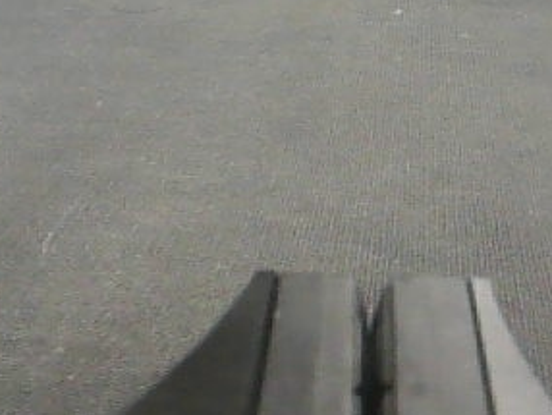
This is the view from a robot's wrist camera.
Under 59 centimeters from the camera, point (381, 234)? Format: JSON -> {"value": true}
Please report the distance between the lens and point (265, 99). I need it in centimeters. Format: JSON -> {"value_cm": 57.4}
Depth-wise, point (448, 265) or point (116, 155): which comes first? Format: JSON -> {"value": "point (448, 265)"}
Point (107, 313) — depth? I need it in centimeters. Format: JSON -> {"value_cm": 36.8}
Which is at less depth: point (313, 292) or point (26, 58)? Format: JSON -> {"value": "point (313, 292)"}
